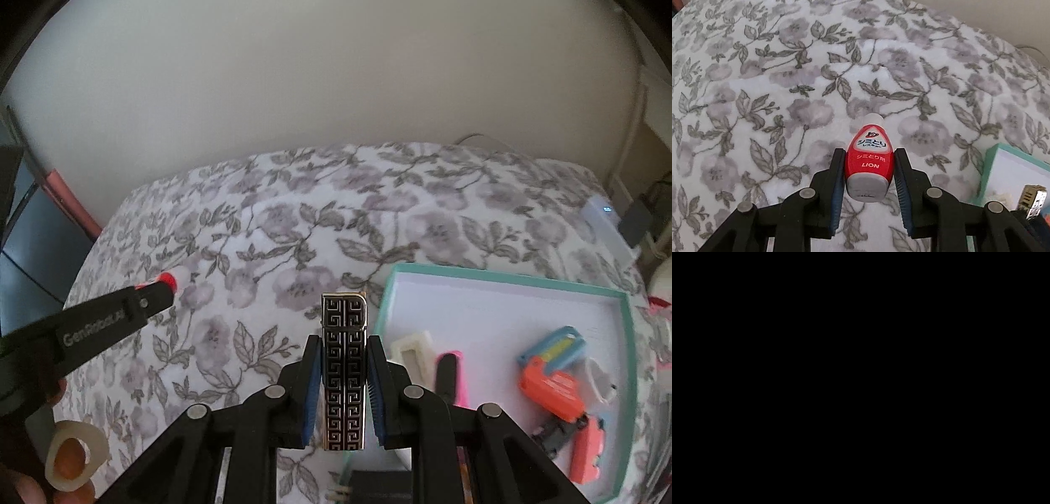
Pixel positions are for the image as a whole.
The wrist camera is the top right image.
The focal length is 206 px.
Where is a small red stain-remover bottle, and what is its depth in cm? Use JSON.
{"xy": [868, 160], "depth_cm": 10.3}
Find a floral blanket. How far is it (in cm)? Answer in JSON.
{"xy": [768, 79], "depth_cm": 28.5}
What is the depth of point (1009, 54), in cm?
36.3
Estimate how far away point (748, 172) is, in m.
0.230
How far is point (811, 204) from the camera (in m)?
0.073
